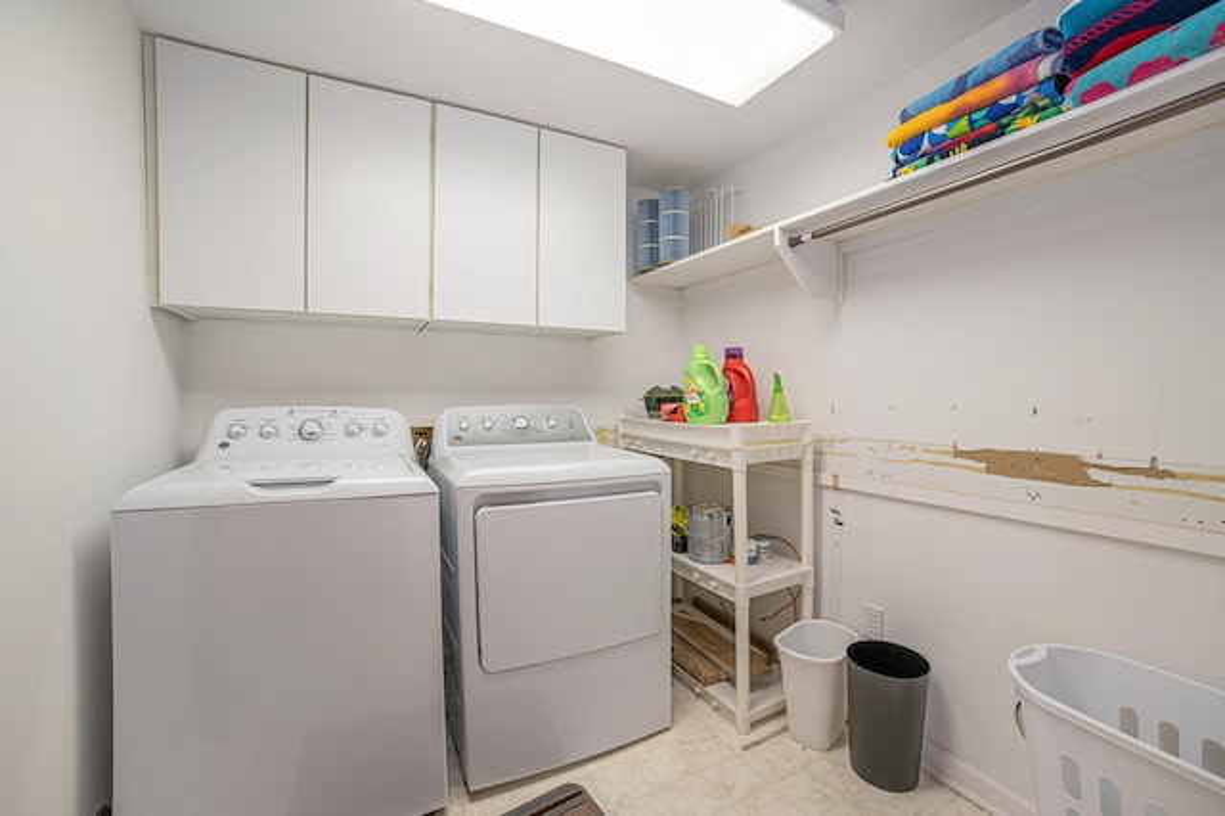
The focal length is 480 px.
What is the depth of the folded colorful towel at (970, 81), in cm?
112.7
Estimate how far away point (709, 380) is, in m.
1.932
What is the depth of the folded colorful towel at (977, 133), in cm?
113.6
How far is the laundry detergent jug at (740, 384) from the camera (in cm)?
197.4
